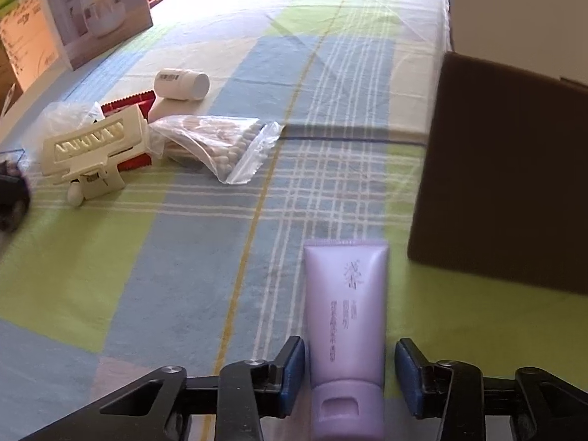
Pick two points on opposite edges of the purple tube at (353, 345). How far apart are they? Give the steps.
Actual size: about 2.7 cm
Edge pixels: (308, 345), (384, 345)
Apparent size = 384 - 308 = 76 px
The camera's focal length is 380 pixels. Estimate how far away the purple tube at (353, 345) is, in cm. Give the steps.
Depth = focal length * actual size / apparent size = 380 * 2.7 / 76 = 13.5 cm
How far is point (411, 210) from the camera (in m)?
0.217
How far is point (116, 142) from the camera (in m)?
0.214
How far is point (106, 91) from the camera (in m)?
0.307
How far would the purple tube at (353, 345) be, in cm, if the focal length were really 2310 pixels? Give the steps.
Depth = focal length * actual size / apparent size = 2310 * 2.7 / 76 = 82.1 cm
